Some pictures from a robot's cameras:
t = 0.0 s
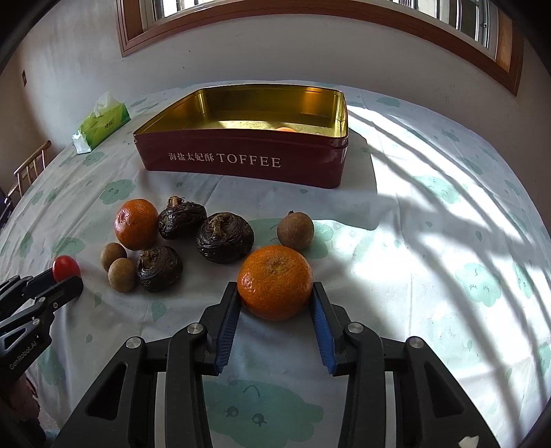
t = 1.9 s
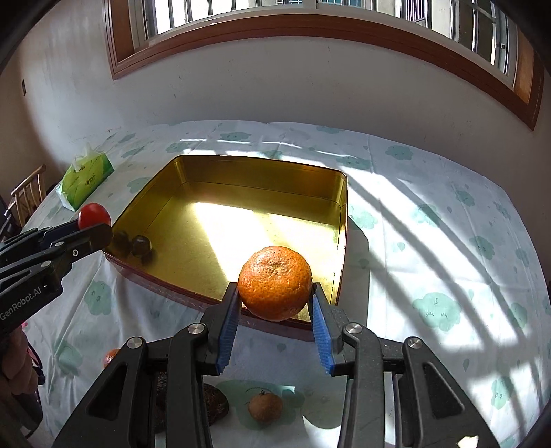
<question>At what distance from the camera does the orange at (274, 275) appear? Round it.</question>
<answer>4 inches.</answer>
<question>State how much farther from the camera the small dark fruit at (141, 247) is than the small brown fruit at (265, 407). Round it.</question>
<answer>4 inches.</answer>
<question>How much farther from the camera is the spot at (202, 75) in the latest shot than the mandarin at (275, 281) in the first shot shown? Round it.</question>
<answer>15 inches.</answer>
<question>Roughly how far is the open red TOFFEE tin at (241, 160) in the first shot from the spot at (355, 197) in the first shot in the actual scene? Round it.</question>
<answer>4 inches.</answer>
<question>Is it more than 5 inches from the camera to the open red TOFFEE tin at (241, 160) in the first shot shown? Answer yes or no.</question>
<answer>Yes.</answer>
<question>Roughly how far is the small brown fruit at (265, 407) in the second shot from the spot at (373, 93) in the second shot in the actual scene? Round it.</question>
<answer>24 inches.</answer>
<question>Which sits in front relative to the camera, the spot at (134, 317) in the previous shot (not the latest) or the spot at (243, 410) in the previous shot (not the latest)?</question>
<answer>The spot at (243, 410) in the previous shot (not the latest).</answer>
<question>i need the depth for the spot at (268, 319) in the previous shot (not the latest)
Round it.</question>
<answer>4 inches.</answer>
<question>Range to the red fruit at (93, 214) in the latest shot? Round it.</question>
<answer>5 inches.</answer>
